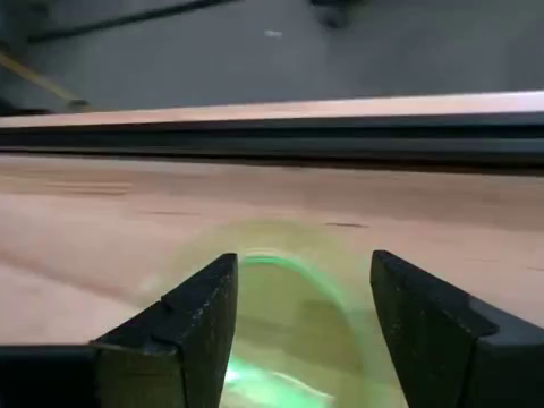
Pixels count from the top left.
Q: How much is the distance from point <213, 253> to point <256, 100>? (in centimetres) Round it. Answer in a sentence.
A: Measured point to point, point <213, 253> and point <256, 100> are 134 cm apart.
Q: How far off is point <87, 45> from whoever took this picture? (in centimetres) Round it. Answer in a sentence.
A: Point <87, 45> is at a depth of 231 cm.
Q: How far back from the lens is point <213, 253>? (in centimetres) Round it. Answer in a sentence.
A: The camera sees point <213, 253> at a depth of 21 cm.
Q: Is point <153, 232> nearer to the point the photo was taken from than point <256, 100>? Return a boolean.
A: True
